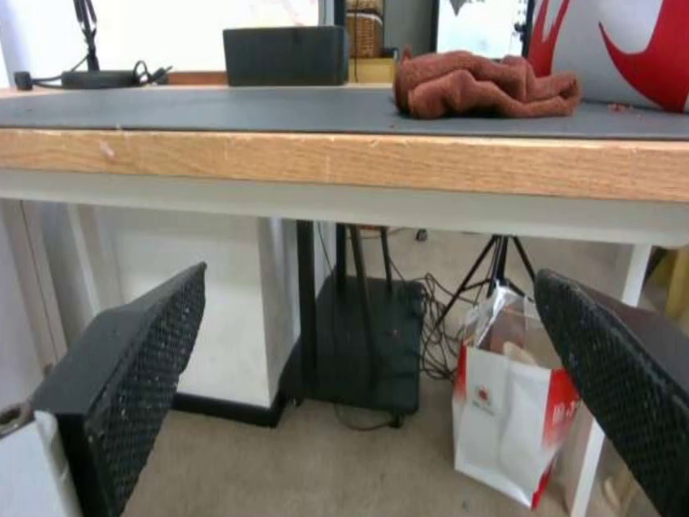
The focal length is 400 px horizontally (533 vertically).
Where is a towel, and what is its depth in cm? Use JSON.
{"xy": [454, 82], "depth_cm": 27.2}
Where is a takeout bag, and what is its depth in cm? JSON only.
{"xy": [517, 401], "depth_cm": 92.6}
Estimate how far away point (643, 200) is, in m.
0.209
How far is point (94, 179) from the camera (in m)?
0.299
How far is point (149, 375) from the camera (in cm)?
8.6
